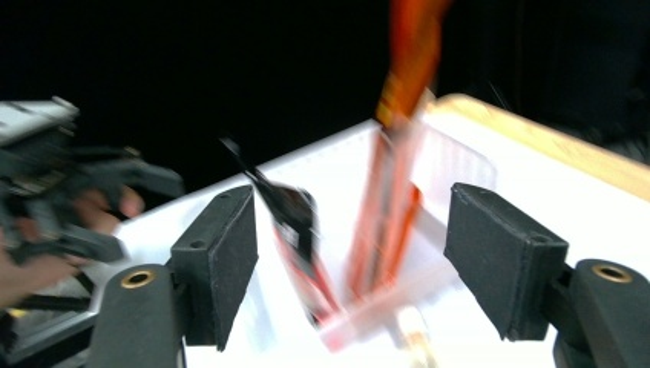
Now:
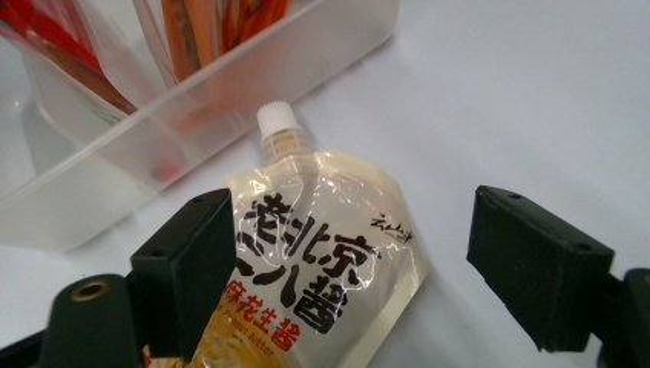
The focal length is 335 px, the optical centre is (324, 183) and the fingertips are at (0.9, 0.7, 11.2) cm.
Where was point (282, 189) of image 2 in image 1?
out of view
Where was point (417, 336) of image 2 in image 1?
out of view
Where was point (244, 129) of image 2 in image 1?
[383, 319]
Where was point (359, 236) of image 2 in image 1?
out of view
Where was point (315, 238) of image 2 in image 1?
out of view
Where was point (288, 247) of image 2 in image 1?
out of view
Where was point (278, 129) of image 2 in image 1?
[412, 329]
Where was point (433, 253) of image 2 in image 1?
out of view
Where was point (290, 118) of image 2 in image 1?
[419, 321]
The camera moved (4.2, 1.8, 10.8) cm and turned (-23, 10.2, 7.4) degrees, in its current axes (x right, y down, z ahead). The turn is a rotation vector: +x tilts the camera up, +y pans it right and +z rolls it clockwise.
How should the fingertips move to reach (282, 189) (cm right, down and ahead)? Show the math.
In image 1: out of view, so can't triangulate
Depth by eye ≈ 13.6 cm
Right of the camera = (x − centre x) × depth ÷ focal length = (282 − 324) × 13.6 ÷ 335 = -1.7 cm
Down from the camera = (y − centre y) × depth ÷ focal length = (189 − 183) × 13.6 ÷ 335 = 0.2 cm
Offset = (right, down, depth) − fingertips = (-1.7, 0.2, 13.6) − (0.9, 0.7, 11.2) = (-2.6, -0.5, 2.4) cm
Would the fingertips close on that exact spot? no
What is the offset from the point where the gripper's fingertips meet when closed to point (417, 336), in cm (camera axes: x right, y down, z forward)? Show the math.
In image 1: out of view, so can't triangulate
Depth by eye ≈ 11.8 cm
Right of the camera = (x − centre x) × depth ÷ focal length = (417 − 324) × 11.8 ÷ 335 = 3.3 cm
Down from the camera = (y − centre y) × depth ÷ focal length = (336 − 183) × 11.8 ÷ 335 = 5.4 cm
Offset = (right, down, depth) − fingertips = (3.3, 5.4, 11.8) − (0.9, 0.7, 11.2) = (2.4, 4.7, 0.6) cm
Would the fingertips close on that exact spot? no
